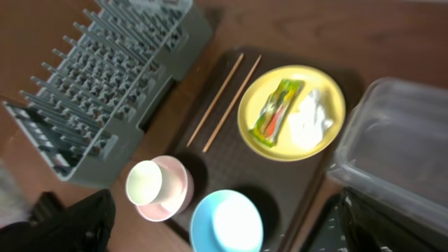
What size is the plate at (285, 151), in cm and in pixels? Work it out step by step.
True size ~ 18.9 cm
Opposite edges: (238, 126), (344, 100)
Size in pixels = sqrt((344 - 238)**2 + (126 - 100)**2) = 109 px
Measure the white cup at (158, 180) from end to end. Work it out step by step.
True size ~ 9.6 cm
Opposite edges: (126, 185), (180, 177)
Size in pixels = sqrt((180 - 126)**2 + (185 - 177)**2) = 55 px
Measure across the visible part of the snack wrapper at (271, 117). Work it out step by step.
True size ~ 13.4 cm
Opposite edges: (260, 141), (291, 80)
Size in pixels = sqrt((291 - 260)**2 + (141 - 80)**2) = 68 px
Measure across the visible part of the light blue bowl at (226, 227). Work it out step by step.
True size ~ 11.5 cm
Opposite edges: (191, 220), (261, 220)
Size in pixels = 261 - 191 = 70 px
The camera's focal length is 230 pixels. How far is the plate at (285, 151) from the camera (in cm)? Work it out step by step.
Depth = focal length * true size / size in pixels = 230 * 18.9 / 109 = 39.9 cm
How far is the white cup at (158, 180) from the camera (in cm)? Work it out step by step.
Depth = focal length * true size / size in pixels = 230 * 9.6 / 55 = 40.1 cm
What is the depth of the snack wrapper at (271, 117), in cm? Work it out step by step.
Depth = focal length * true size / size in pixels = 230 * 13.4 / 68 = 45.3 cm
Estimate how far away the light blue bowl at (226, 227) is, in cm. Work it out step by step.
Depth = focal length * true size / size in pixels = 230 * 11.5 / 70 = 37.8 cm
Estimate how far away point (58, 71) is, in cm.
71.7
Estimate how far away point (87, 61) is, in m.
0.739
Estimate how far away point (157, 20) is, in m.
0.647
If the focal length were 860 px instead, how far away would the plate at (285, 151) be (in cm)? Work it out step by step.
Depth = focal length * true size / size in pixels = 860 * 18.9 / 109 = 149.1 cm
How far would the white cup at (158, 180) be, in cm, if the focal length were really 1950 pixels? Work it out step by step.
Depth = focal length * true size / size in pixels = 1950 * 9.6 / 55 = 340.4 cm
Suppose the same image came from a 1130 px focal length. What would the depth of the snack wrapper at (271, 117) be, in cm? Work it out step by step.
Depth = focal length * true size / size in pixels = 1130 * 13.4 / 68 = 222.7 cm
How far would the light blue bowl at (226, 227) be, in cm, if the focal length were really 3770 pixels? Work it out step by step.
Depth = focal length * true size / size in pixels = 3770 * 11.5 / 70 = 619.4 cm
